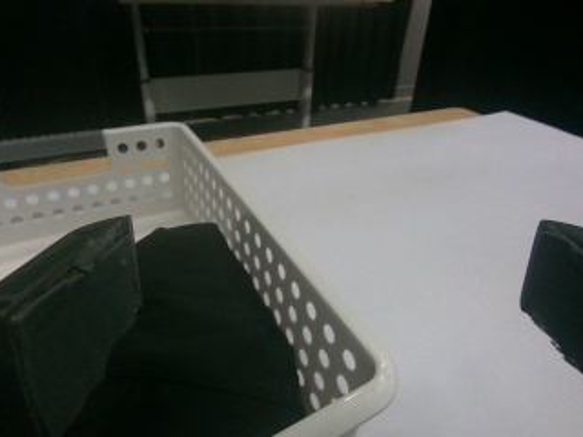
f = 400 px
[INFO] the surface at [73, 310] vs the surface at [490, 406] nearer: The surface at [73, 310]
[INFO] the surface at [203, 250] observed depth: 0.230 meters
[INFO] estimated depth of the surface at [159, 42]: 1.860 meters
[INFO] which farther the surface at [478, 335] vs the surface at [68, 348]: The surface at [478, 335]
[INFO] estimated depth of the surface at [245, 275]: 0.229 meters
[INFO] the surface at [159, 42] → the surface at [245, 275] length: 1.938 meters
